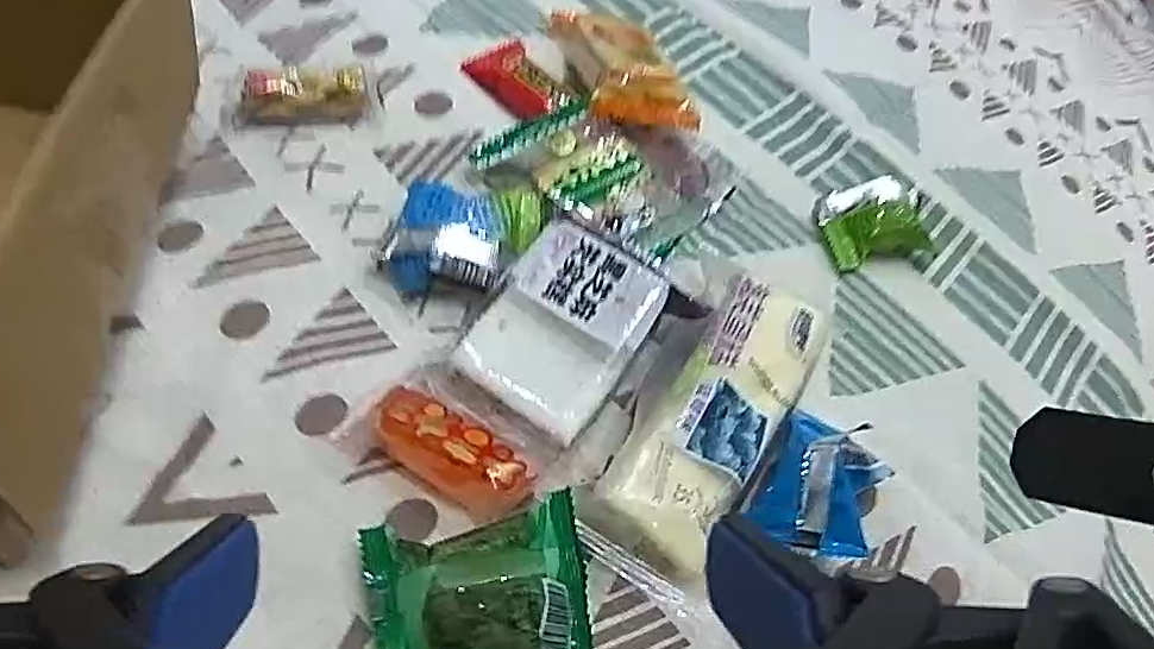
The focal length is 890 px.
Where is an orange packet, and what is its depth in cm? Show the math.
Location: (453, 452)
Edges: (429, 489), (474, 416)
Size in pixels = √((474 − 429)² + (489 − 416)²) = 86 px
Real size ≈ 2.6 cm
Distance = focal length × real size ÷ size in pixels = 890 × 2.6 ÷ 86 = 26.9 cm
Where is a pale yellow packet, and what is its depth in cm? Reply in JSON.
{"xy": [715, 428], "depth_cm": 26.5}
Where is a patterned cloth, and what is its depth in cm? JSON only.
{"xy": [911, 95], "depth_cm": 46.4}
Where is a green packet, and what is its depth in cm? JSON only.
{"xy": [477, 612], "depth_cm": 22.0}
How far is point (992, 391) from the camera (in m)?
0.333
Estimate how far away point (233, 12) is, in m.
0.389
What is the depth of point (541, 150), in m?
0.342
